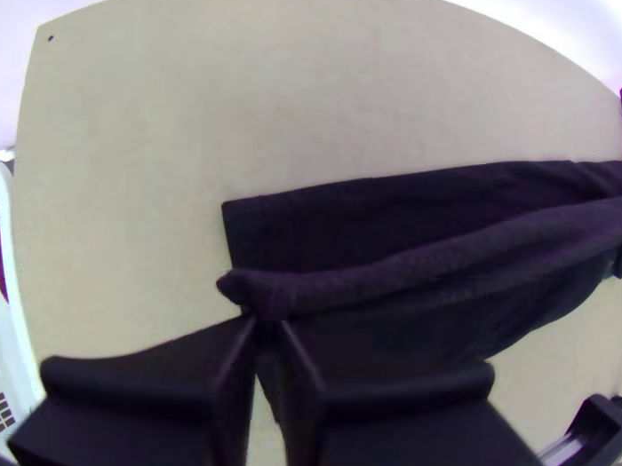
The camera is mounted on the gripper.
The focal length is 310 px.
Operator: Estimate the distance that separates the surface at [479, 323] and the surface at [391, 318].
(A) 18 cm (B) 8 cm
Robot: B
Operator: Please tell me the depth of the surface at [391, 318] as seen from the camera.
(A) 20 cm (B) 40 cm
Robot: A
Operator: From the camera, how far is the surface at [479, 323]?
(A) 21 cm (B) 47 cm
Robot: A
Operator: What is the distance between the camera and the surface at [336, 100]?
(A) 21 cm (B) 12 cm
Robot: A
Operator: Find the depth of the surface at [27, 229].
(A) 16 cm (B) 31 cm
Robot: A
Operator: between the surface at [381, 292] and the surface at [486, 161] which is further from camera
(A) the surface at [486, 161] (B) the surface at [381, 292]
Robot: A
Operator: how far away is the surface at [480, 237] from the camera in this shot
(A) 21 cm (B) 34 cm
Robot: A
Operator: Please compute the straight-line distance between the surface at [336, 100] and the surface at [381, 292].
(A) 14 cm (B) 6 cm
Robot: A
